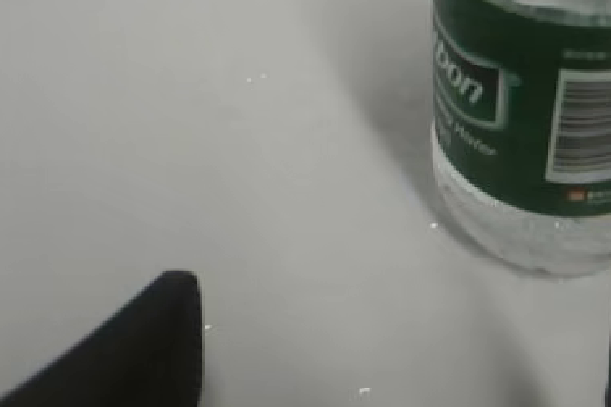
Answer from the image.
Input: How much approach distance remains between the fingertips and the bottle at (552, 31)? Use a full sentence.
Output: The along-axis distance from the fingertips to the bottle at (552, 31) works out to 2.1 centimeters.
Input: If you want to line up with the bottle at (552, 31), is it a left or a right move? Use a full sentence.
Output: In this image, the bottle at (552, 31) sits on the gripper's right.
